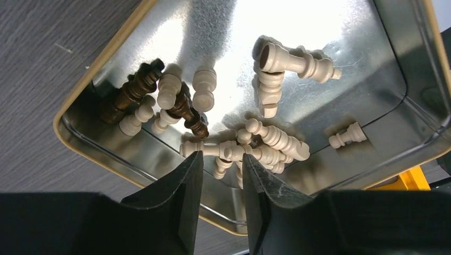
**how much to nudge the hand left or right for the pale pawn at column 354, row 135
Report lengths in centimetres. A rough figure will do. Use signs: + is right.**
+11

**In the direction the gripper is pointing, how far off is the pale pawn at column 354, row 135, in centimetres? A rough figure will do.**
3

